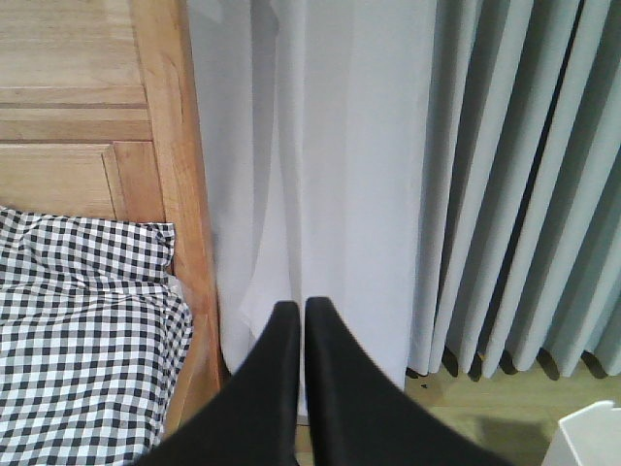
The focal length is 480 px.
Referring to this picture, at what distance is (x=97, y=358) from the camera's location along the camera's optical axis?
0.639 metres

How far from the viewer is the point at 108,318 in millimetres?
684

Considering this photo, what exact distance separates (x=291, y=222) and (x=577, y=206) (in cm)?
63.2

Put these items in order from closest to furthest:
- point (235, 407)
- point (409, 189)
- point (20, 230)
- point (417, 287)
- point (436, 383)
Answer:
point (235, 407) → point (20, 230) → point (409, 189) → point (417, 287) → point (436, 383)

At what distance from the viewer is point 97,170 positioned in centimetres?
78.9

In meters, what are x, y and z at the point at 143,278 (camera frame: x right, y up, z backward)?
(-0.262, -0.109, -0.805)

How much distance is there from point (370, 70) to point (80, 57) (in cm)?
45.5

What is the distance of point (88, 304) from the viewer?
0.706 meters

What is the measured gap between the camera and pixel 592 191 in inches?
40.55

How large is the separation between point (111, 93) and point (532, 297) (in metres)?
1.046

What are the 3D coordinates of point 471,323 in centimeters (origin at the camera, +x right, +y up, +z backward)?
(42.5, -27.5, -120.2)

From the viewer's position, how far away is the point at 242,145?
0.899m

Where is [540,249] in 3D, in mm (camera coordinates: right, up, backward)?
(564, -86, -1135)

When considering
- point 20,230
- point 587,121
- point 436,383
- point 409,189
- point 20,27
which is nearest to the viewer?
point 20,27

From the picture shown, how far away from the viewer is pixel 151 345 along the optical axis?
0.671 meters

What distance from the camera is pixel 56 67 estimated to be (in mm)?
709

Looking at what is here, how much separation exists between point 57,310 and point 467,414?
0.989 metres

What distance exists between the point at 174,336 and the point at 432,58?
65.4 cm

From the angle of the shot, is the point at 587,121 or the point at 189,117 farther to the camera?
the point at 587,121

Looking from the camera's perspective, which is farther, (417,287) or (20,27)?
(417,287)

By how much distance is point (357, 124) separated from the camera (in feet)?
2.819

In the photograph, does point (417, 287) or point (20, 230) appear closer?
point (20, 230)

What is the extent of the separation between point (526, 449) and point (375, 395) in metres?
1.277
